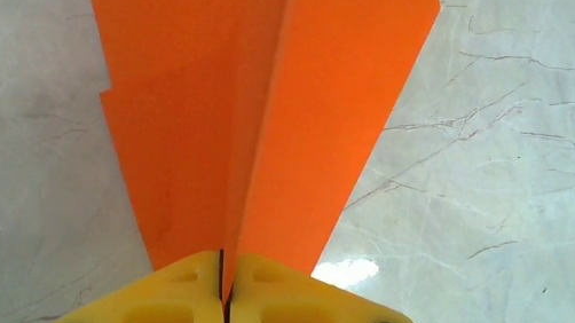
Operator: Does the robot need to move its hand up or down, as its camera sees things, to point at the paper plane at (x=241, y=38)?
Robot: up
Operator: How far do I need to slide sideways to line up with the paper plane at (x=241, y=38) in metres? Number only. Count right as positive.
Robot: 0.004
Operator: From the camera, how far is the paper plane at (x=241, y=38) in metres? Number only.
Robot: 0.120
